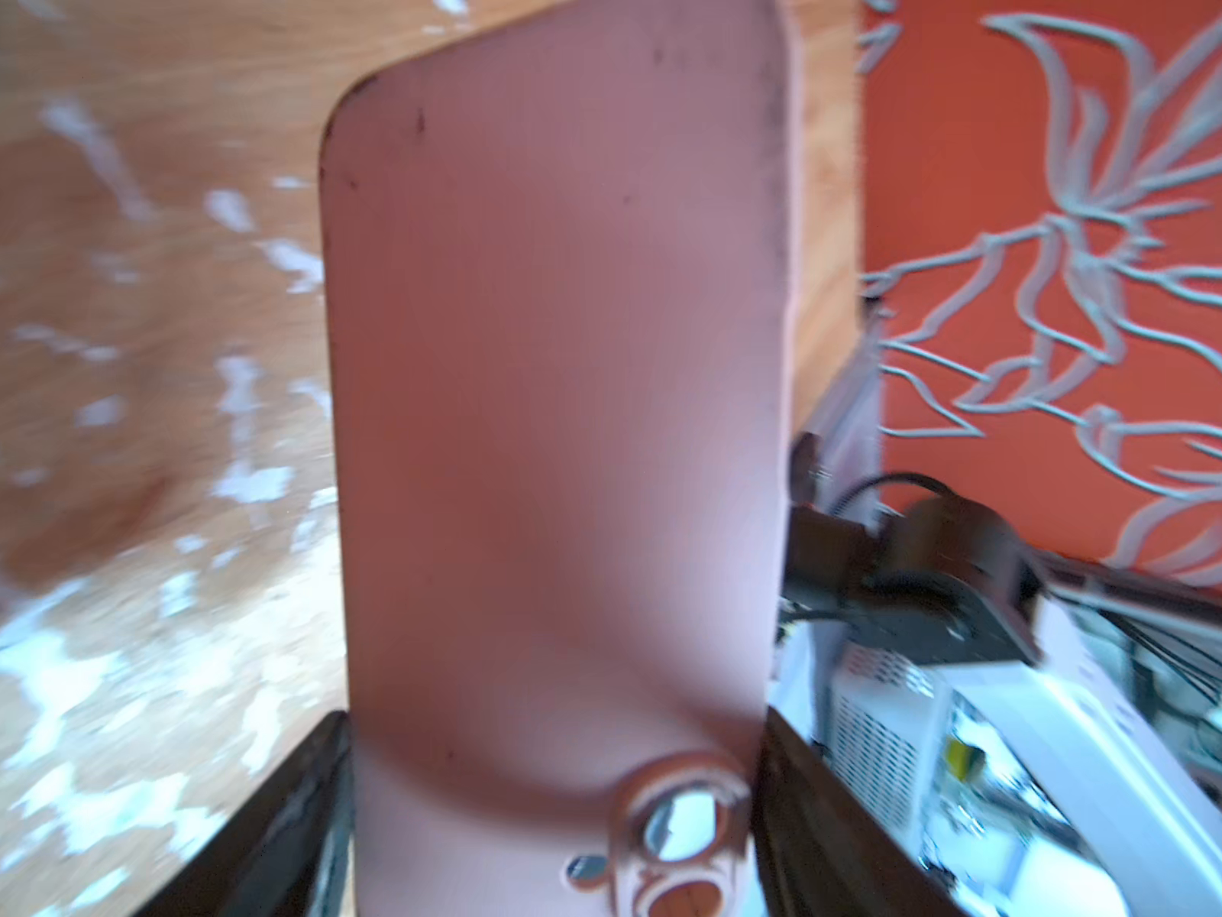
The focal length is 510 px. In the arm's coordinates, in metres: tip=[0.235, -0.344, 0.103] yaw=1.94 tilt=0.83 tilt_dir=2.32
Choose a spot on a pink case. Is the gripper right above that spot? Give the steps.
Pink case: at (558, 173)
Spot straight below the gripper: (538, 738)
Offset right in the picture ≈ -0.011 m (measured parallel to the ground, though from here the point appears right of the landing spot)
Offset up in the picture ≈ 0.086 m
Picture right, in the arm's axes = (cos(yaw), sin(yaw)) = (cos(1.94), sin(1.94)) = (-0.361, 0.933)
Picture up, in the arm's axes = (-sin(yaw), cos(yaw)) = (-0.933, -0.361)
Move = offset right × picture right + offset up × picture up = -0.011 × (-0.361, 0.933) + 0.086 × (-0.933, -0.361) = (-0.076, -0.041) m
New position = tip + move = (0.235, -0.344) + (-0.076, -0.041) = (0.159, -0.385) m
Length of the move = √((-0.076)² + (-0.041)²) = 0.086 m
Lined up (within 0.02 m)? 0.086 ≥ 0.02, so no
